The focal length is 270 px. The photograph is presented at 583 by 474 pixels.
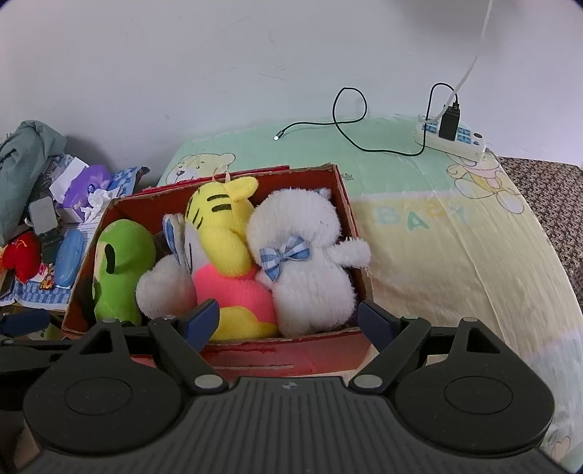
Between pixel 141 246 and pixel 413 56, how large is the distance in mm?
656

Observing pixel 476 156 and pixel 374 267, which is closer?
pixel 374 267

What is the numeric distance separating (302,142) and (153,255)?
407 mm

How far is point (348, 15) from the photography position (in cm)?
42.0

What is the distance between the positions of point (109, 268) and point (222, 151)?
0.426 m

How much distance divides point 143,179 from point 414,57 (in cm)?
81.3

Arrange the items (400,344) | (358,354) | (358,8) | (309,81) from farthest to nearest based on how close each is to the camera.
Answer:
(309,81)
(358,8)
(358,354)
(400,344)

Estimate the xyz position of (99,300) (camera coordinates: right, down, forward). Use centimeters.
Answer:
(-19.7, 6.6, 22.0)

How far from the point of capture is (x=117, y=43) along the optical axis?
42.1cm

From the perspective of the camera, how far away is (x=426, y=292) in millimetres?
311

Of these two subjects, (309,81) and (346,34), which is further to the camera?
(309,81)

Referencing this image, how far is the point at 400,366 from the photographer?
0.198 feet

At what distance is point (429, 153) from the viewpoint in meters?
0.499

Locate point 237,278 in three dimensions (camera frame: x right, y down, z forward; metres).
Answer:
(-0.043, 0.034, 0.214)

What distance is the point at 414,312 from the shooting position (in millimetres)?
297

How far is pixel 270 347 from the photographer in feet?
0.579

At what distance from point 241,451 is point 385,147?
1.892 feet

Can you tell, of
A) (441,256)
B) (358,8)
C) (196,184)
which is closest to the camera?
(196,184)

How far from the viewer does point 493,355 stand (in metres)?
0.055

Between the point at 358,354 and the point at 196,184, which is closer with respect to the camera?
the point at 358,354

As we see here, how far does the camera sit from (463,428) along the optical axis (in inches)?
1.38

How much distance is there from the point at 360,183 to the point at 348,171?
0.128ft

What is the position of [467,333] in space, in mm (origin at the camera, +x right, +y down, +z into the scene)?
(58, 32, 71)
